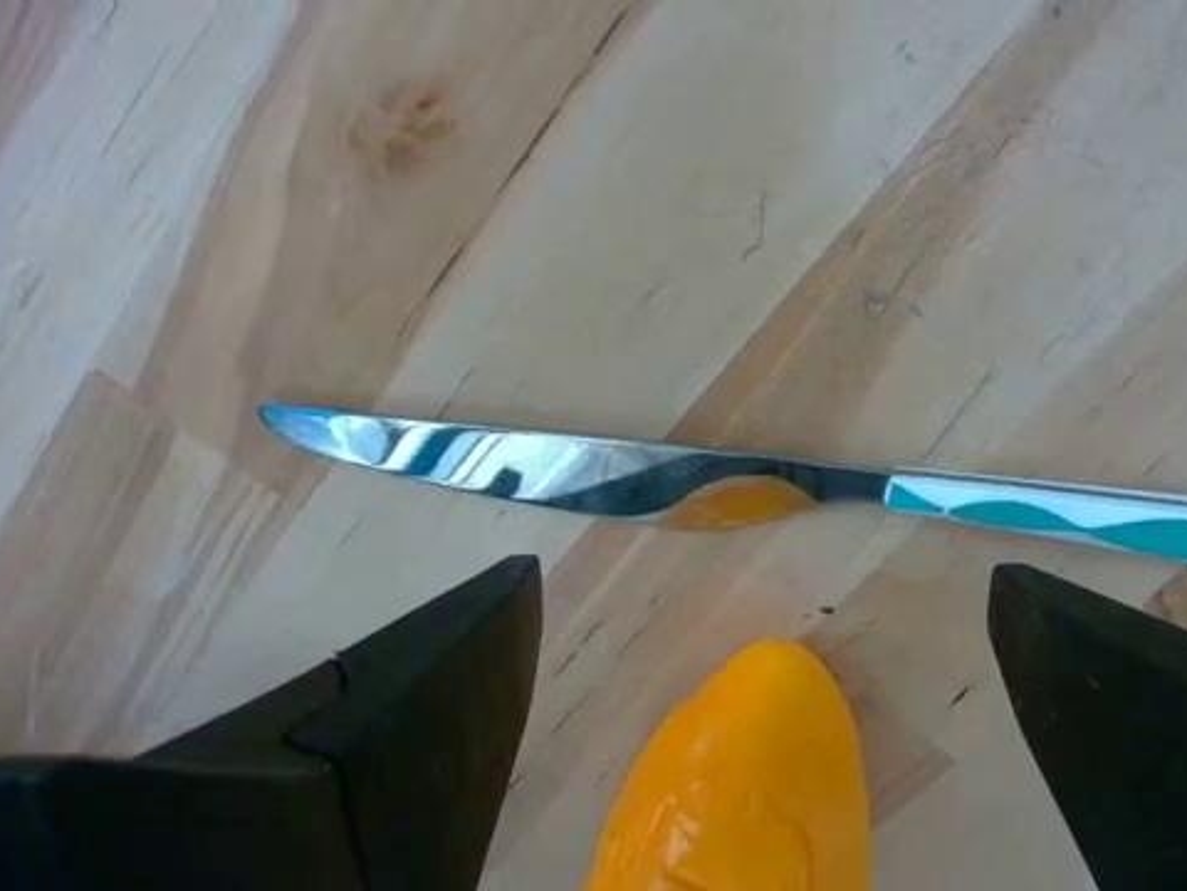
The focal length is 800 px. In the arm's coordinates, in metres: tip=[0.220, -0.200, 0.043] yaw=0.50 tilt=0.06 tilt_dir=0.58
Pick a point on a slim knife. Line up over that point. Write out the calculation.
Slim knife: pixel (889, 491)
Where the gripper would land: (738, 485)
Error right in the picture ≈ 0.026 m
Error up in the picture ≈ 0.000 m
Picture right, in the arm's axes = (cos(yaw), sin(yaw)) = (cos(0.50), sin(0.50)) = (0.878, 0.479)
Picture up, in the arm's axes = (-sin(yaw), cos(yaw)) = (-0.479, 0.878)
Move = error right × picture right + error up × picture up = 0.026 × (0.878, 0.479) + 0.000 × (-0.479, 0.878) = (0.023, 0.012) m
Goal = tip + move = (0.220, -0.200) + (0.023, 0.012) = (0.243, -0.188) m
Distance to move = √(0.023² + 0.012²) = 0.026 m
Lined up before the move (within 0.02 m)? 0.026 ≥ 0.02, so no
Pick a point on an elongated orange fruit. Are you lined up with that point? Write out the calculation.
Elongated orange fruit: pixel (733, 773)
Where the gripper would land: (738, 485)
Error right in the picture ≈ -0.004 m
Error up in the picture ≈ -0.034 m
Picture right, in the arm's axes = (cos(yaw), sin(yaw)) = (cos(0.50), sin(0.50)) = (0.878, 0.479)
Picture up, in the arm's axes = (-sin(yaw), cos(yaw)) = (-0.479, 0.878)
Move = error right × picture right + error up × picture up = -0.004 × (0.878, 0.479) + (-0.034) × (-0.479, 0.878) = (0.013, -0.032) m
Goal = tip + move = (0.220, -0.200) + (0.013, -0.032) = (0.233, -0.232) m
Distance to move = √(0.013² + (-0.032)²) = 0.035 m
Lined up (within 0.02 m)? 0.035 ≥ 0.02, so no
